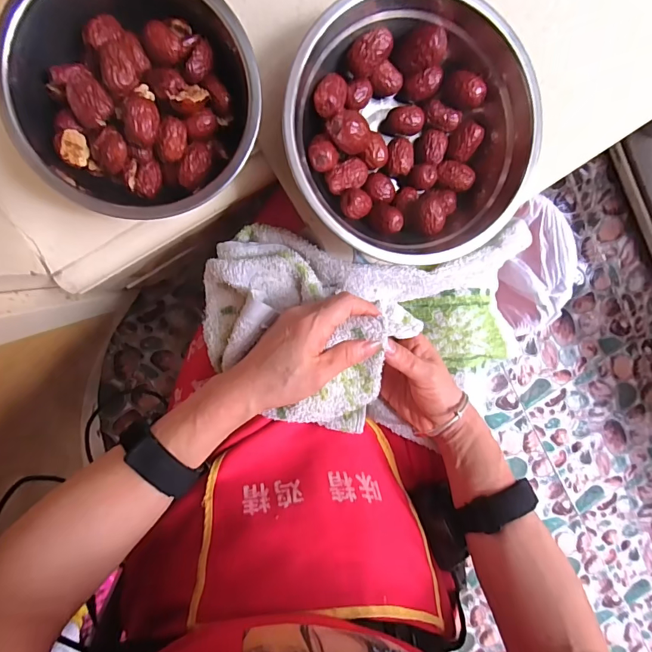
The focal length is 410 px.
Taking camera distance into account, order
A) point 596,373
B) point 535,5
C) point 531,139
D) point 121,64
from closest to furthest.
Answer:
point 121,64 < point 531,139 < point 535,5 < point 596,373

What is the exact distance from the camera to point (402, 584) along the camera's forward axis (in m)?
0.311

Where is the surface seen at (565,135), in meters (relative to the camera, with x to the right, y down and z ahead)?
(0.223, -0.178, 0.388)

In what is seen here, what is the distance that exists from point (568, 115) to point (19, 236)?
19.27 inches

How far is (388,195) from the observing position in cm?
33.6

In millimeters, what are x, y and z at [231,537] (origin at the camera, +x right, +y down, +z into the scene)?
(-72, 160, 310)

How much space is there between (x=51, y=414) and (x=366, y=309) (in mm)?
418

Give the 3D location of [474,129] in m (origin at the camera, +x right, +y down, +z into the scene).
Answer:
(0.120, -0.159, 0.336)

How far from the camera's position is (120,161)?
0.295 metres

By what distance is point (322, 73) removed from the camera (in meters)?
0.310

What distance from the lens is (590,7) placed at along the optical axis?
0.380 meters

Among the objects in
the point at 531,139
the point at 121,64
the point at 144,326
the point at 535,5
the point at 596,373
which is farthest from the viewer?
the point at 596,373

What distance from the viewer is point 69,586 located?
0.244m

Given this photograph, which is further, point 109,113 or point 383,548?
point 383,548

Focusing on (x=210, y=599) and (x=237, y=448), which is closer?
(x=210, y=599)

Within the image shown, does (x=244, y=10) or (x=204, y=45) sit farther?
(x=244, y=10)

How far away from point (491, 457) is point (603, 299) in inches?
28.48

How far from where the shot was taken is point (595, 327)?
89.8 cm

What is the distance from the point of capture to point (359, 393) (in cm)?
35.1

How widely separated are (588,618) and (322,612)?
0.193 meters

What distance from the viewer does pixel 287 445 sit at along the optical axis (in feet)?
1.191

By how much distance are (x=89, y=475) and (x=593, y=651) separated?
1.197 feet

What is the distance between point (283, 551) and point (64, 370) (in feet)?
1.185
